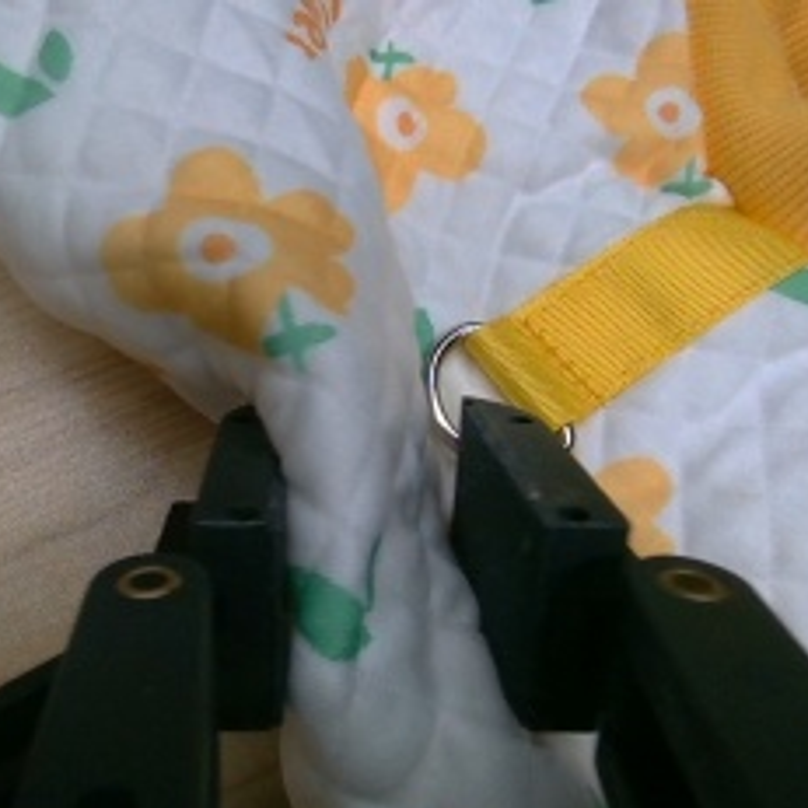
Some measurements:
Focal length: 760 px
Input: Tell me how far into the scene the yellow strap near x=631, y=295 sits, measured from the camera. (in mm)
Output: 119 mm
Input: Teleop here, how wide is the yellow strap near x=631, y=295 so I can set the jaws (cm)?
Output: 1.9 cm
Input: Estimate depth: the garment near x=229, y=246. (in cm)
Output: 8.1 cm
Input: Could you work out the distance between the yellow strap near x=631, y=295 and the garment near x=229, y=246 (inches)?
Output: 2.8 in
